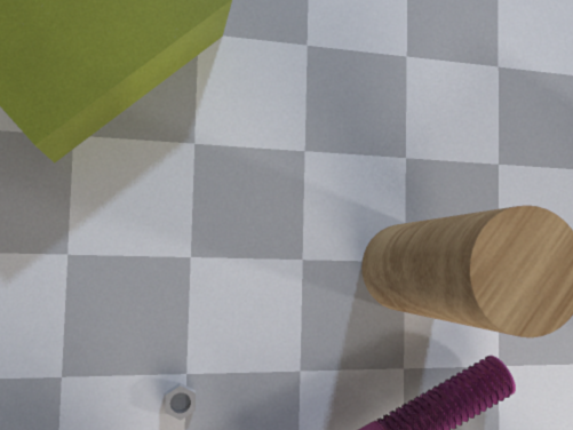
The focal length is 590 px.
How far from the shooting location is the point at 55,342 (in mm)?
192

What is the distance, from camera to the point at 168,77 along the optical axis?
0.205 m

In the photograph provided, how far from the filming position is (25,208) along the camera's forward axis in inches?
7.59

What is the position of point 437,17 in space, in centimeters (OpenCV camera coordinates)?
(5.9, -7.6, 22.8)

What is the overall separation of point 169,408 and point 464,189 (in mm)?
133

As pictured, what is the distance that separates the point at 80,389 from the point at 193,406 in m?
0.036

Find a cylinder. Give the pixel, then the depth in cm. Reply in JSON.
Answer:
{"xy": [480, 270], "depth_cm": 13.8}

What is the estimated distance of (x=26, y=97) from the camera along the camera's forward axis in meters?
0.166

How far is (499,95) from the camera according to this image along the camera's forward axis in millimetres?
231

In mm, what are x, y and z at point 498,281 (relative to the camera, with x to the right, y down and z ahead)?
(50, 16, 139)

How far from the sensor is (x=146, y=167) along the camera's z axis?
201mm

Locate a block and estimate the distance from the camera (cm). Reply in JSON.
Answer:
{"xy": [88, 26], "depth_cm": 17.1}

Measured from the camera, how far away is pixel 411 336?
8.50 inches

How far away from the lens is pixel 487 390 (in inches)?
7.88

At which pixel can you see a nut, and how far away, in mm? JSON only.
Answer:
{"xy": [180, 412], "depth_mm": 194}
